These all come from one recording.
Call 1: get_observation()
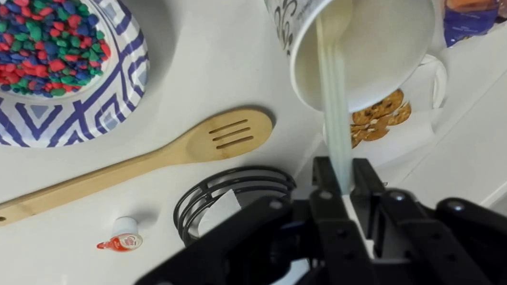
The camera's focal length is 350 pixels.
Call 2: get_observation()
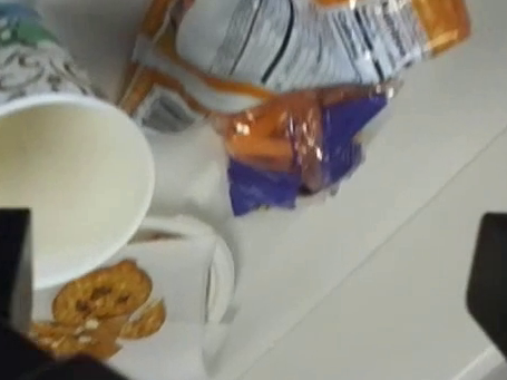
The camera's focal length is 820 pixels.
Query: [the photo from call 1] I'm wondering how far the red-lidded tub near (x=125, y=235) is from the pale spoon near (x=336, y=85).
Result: 32 centimetres
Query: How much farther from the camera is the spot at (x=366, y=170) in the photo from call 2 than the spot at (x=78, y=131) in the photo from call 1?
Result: 24 centimetres
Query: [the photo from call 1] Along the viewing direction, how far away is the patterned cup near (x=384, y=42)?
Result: 22 centimetres
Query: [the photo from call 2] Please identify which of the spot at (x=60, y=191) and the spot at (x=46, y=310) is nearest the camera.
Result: the spot at (x=60, y=191)
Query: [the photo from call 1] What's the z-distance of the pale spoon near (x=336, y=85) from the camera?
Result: 18 centimetres
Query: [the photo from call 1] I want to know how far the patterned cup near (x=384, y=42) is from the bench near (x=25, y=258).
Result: 46 centimetres
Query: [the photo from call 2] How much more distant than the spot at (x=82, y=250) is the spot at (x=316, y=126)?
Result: 11 centimetres
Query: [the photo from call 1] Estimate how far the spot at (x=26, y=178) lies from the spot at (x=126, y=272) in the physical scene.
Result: 23 centimetres
